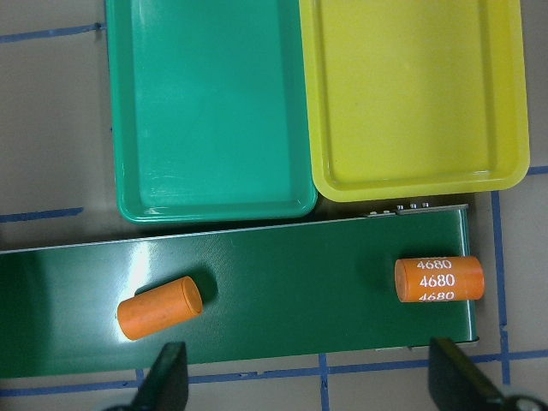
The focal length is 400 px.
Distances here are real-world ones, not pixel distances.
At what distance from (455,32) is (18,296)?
62.9cm

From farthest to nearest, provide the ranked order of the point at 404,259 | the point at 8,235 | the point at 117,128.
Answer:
the point at 8,235
the point at 117,128
the point at 404,259

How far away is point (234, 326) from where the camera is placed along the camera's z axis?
18.10 inches

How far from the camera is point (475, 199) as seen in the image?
516mm

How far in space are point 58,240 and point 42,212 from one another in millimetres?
43

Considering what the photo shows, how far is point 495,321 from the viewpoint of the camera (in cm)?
52.2

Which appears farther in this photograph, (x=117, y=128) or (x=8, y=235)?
(x=8, y=235)

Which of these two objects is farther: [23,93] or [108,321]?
[23,93]

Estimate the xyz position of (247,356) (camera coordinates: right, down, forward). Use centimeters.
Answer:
(-3.7, 17.9, 46.0)

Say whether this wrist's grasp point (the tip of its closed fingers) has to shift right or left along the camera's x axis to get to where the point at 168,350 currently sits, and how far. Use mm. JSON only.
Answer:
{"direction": "left", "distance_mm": 49}

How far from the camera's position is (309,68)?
0.487 metres

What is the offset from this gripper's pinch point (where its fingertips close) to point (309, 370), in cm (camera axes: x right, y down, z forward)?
(3.0, 16.3, 36.7)

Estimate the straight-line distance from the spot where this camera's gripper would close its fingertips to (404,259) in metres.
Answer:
0.313

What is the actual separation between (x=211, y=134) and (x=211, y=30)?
13.6 centimetres

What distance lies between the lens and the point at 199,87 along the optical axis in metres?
0.518

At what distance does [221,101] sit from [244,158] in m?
0.081

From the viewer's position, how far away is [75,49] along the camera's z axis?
1.728 feet

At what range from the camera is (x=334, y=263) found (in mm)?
452

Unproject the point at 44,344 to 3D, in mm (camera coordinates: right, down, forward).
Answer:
(-278, 168, 467)

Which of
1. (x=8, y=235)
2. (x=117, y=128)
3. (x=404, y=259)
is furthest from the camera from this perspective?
(x=8, y=235)

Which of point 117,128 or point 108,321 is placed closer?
point 108,321

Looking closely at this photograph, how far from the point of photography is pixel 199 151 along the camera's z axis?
52.1 centimetres

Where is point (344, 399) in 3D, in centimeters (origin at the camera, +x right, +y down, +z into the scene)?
(8.8, 26.2, 52.7)

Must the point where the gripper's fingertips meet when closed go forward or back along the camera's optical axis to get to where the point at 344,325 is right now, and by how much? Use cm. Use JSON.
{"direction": "forward", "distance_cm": 29.4}

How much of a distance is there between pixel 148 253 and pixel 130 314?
0.071 meters

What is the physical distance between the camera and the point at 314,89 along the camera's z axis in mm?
487

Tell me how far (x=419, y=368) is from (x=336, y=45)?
17.21 inches
